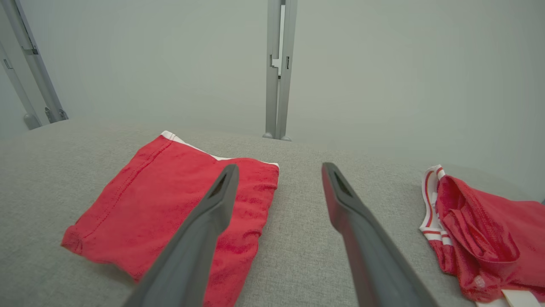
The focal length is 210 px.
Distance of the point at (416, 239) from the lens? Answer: About 23.5 centimetres
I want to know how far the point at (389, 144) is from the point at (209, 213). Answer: About 73.4 centimetres
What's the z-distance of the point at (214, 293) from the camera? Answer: About 15.9 centimetres
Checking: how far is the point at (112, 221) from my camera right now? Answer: About 18.2 centimetres
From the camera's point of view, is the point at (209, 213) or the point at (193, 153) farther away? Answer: The point at (193, 153)
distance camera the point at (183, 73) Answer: About 74.1 centimetres
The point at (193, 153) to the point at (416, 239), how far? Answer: About 27.8 centimetres
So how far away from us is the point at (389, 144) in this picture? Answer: About 68.5 centimetres
